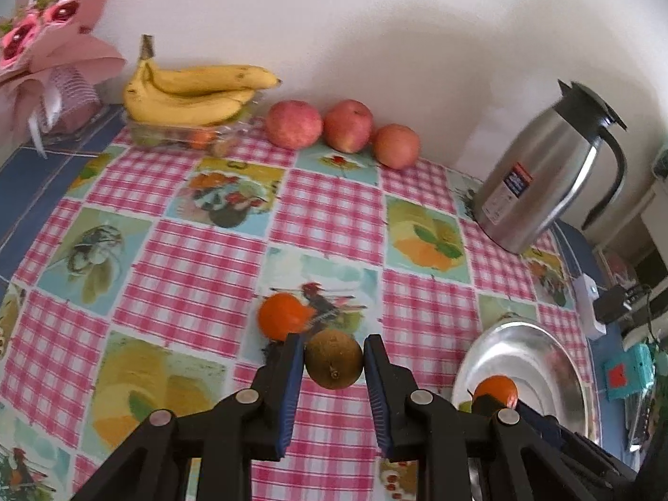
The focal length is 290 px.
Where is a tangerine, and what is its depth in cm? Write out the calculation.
Location: (284, 315)
Opposite edges: (268, 337), (297, 298)
Span in pixels = √((297 − 268)² + (337 − 298)²) = 49 px
Physical span ≈ 3.8 cm
Depth = focal length × physical span / span in pixels = 290 × 3.8 / 49 = 22.5 cm
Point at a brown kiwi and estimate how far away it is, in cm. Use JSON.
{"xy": [331, 351], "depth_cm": 11.4}
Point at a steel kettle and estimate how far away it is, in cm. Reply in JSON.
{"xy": [542, 172], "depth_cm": 29.0}
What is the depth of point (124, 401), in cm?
17.0
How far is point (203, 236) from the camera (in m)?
0.273
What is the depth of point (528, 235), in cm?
35.4
